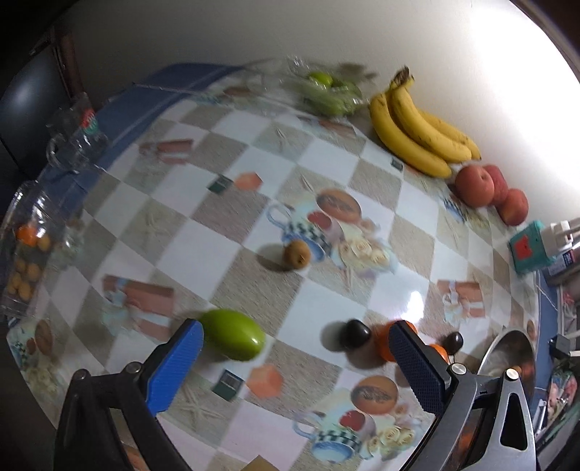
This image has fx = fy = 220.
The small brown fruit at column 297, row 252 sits 186 mm from the camera.
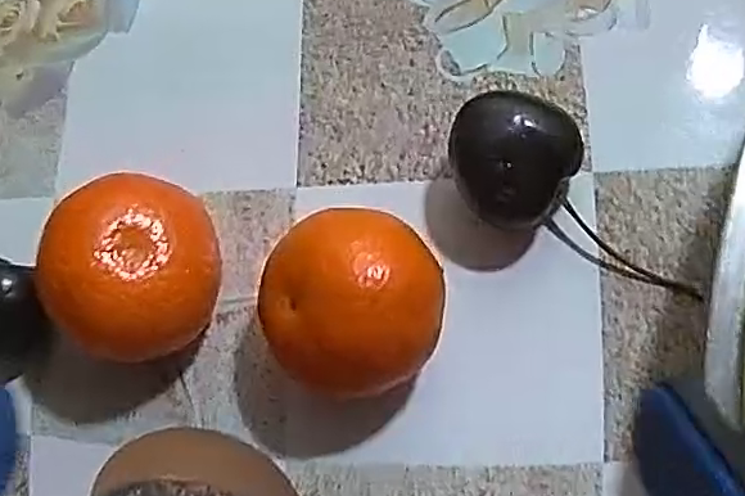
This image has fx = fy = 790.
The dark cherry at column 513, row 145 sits 147 mm from the camera.
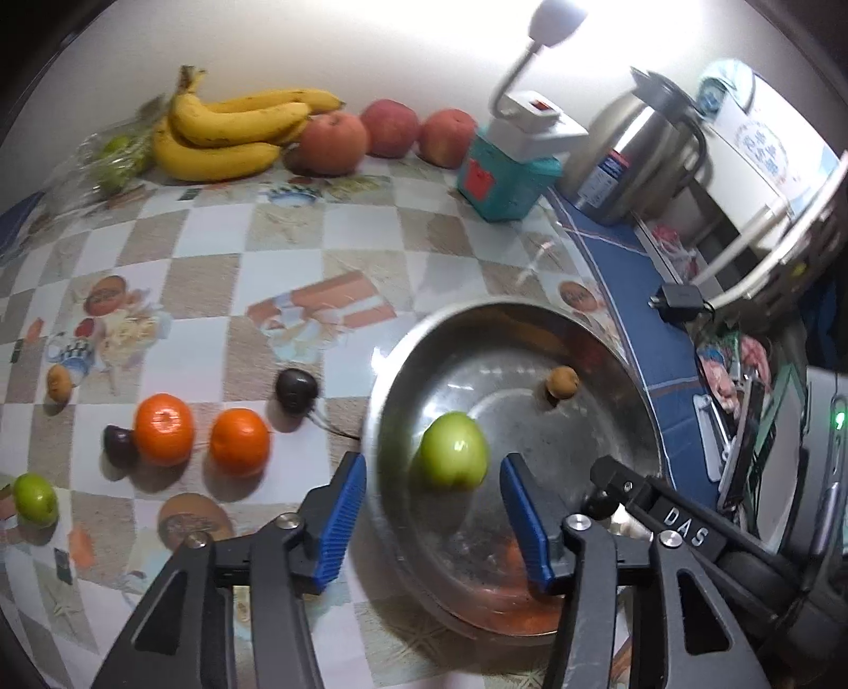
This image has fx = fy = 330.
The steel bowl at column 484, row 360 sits 231 mm from the camera.
